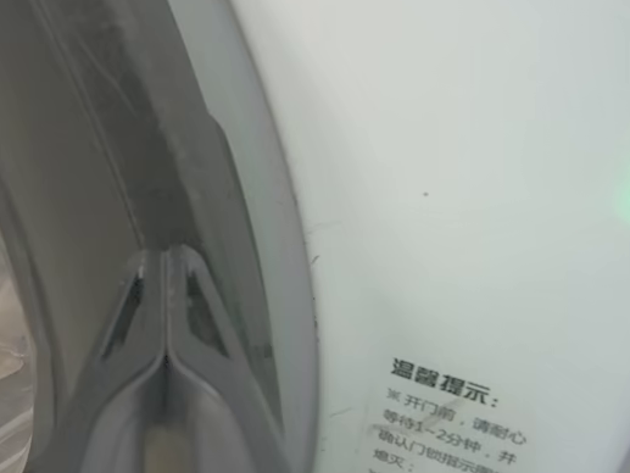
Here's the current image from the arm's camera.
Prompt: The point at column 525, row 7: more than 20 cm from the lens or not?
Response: no

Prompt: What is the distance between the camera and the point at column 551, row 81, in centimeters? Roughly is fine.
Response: 9 cm

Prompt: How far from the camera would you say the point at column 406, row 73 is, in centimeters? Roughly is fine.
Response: 9 cm

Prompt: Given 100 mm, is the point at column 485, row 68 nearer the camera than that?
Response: yes

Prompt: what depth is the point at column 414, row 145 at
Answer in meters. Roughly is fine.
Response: 0.09 m

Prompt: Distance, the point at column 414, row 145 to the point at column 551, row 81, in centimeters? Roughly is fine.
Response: 2 cm

